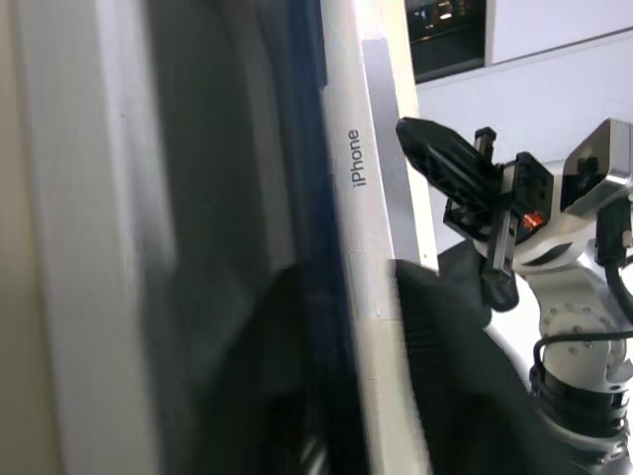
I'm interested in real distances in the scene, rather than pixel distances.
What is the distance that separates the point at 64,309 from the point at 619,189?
21.9 centimetres

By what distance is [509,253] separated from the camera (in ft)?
0.675

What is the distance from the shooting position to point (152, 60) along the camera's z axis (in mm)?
89

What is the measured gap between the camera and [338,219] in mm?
89

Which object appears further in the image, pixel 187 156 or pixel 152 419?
pixel 187 156

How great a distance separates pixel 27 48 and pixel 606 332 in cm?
31.3

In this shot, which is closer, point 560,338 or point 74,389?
point 74,389

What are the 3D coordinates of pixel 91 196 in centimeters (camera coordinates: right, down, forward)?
(-4.6, -0.9, 7.8)

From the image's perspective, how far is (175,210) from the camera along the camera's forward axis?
0.298 feet

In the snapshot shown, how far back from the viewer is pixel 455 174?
22.3 cm

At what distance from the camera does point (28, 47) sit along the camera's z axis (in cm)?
7.4

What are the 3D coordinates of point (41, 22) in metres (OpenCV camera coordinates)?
(-0.055, -0.043, 0.075)

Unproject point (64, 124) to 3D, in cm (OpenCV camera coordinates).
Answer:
(-5.2, -2.4, 7.8)

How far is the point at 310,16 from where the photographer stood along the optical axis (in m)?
0.091

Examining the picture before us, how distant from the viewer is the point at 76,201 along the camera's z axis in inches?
3.02

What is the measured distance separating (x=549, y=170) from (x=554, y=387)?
16.5cm

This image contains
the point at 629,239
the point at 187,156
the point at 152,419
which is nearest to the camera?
the point at 152,419

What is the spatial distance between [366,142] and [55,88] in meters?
0.068

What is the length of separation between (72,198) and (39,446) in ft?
0.153

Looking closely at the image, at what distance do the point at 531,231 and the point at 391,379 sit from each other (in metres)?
0.180

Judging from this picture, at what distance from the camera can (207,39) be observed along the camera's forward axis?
0.342 feet

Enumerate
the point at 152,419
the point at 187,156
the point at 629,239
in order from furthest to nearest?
the point at 629,239 → the point at 187,156 → the point at 152,419
